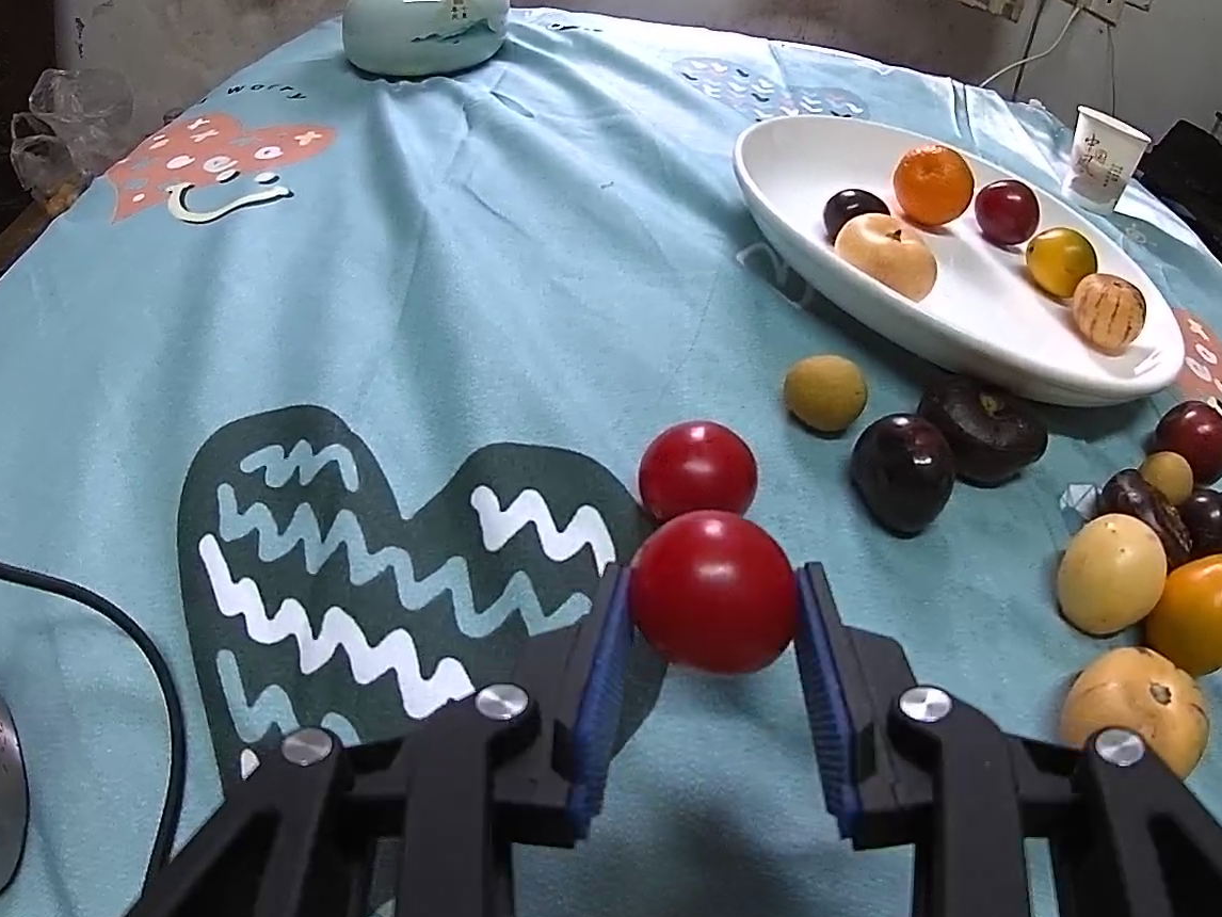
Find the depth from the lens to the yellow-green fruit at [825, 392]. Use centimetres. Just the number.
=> 21.3
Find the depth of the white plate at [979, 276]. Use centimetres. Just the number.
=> 32.4
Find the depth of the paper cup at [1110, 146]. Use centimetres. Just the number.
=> 44.8
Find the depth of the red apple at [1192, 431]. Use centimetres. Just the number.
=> 22.8
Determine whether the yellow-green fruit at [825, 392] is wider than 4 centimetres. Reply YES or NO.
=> NO.
